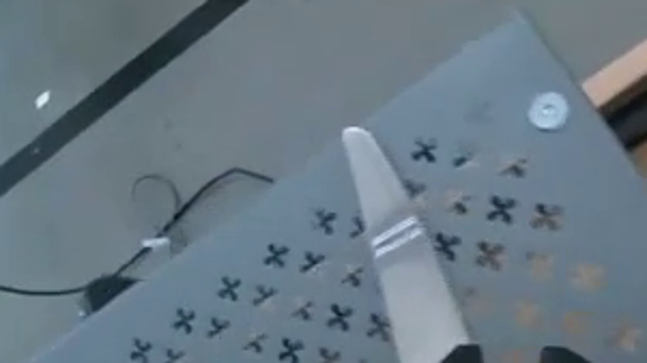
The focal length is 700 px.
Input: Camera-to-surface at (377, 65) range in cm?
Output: About 139.9cm
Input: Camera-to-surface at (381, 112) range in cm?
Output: About 18.1cm
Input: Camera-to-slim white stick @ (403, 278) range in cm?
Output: About 16.5cm
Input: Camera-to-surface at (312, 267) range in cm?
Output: About 17.7cm
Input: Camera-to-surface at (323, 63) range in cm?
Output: About 146.0cm
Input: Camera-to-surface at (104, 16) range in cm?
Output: About 179.4cm
